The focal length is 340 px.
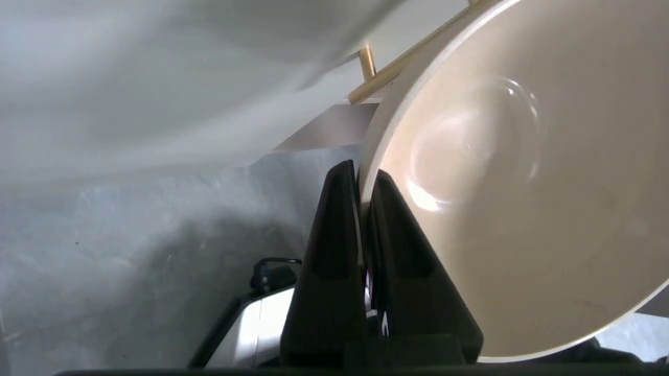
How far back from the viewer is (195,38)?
0.584ft

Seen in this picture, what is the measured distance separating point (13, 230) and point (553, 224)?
782mm

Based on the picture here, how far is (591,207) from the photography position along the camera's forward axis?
17.5cm

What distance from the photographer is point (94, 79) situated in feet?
0.64

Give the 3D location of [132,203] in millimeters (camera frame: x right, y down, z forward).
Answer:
(-398, 23, 670)

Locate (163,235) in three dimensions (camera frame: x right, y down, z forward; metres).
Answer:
(-0.347, 0.090, 0.692)

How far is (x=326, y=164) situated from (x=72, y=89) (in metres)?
0.71

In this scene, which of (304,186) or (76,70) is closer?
(76,70)

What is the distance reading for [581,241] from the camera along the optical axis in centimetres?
17.5

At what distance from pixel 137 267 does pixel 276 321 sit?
0.32 m

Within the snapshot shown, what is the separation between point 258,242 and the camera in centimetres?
78.6

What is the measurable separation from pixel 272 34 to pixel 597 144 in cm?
18.3

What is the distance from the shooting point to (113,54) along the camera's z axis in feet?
0.58

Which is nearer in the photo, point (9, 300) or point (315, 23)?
point (315, 23)

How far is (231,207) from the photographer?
0.76 meters

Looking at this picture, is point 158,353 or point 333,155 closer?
point 158,353

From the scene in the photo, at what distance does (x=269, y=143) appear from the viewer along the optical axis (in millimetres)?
479
